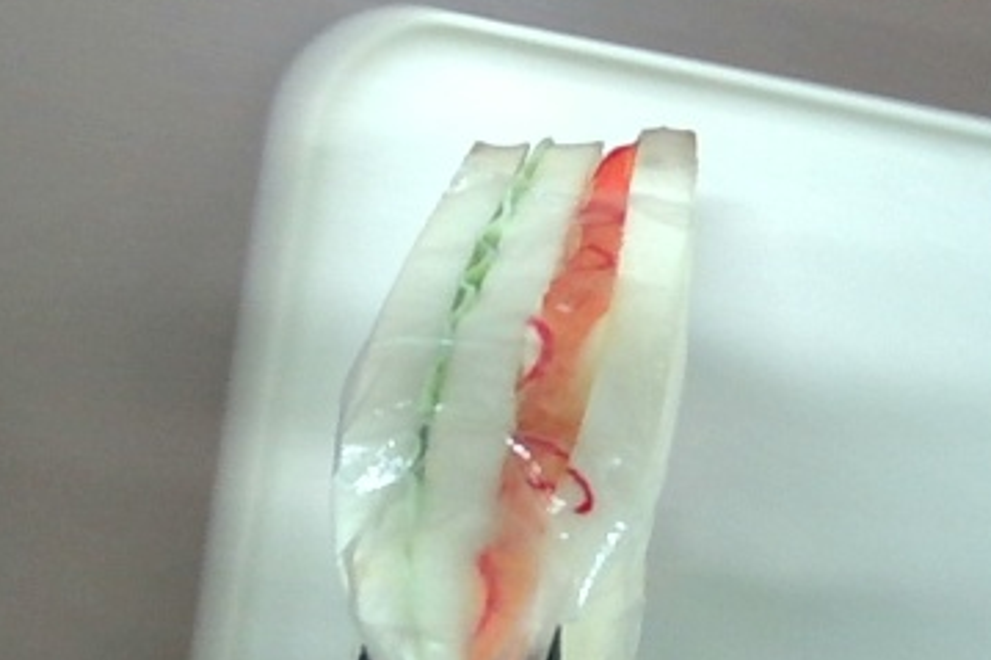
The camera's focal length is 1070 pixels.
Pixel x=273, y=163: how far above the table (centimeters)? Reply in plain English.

Relative to the table, the height of pixel x=273, y=163 is 0.0 centimetres.

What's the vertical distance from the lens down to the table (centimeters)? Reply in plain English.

The camera is 27.5 centimetres above the table.

